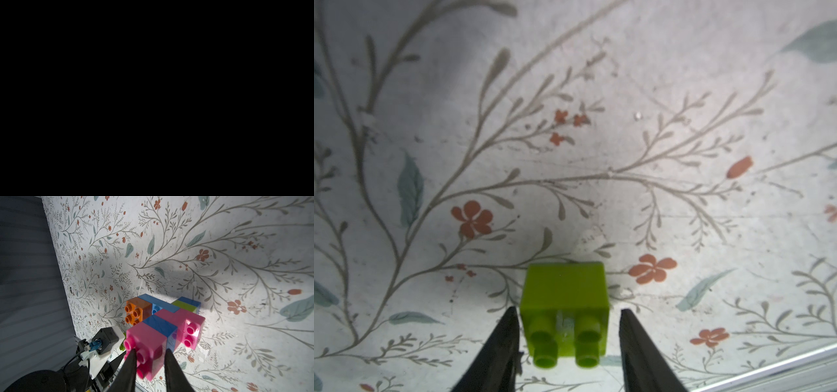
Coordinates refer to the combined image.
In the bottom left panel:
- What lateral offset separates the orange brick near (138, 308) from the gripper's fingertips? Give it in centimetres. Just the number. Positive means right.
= -1.9
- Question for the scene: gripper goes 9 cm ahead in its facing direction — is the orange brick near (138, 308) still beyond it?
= nope
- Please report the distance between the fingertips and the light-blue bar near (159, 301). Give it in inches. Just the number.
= 2.8
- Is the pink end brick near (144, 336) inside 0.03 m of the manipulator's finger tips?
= yep
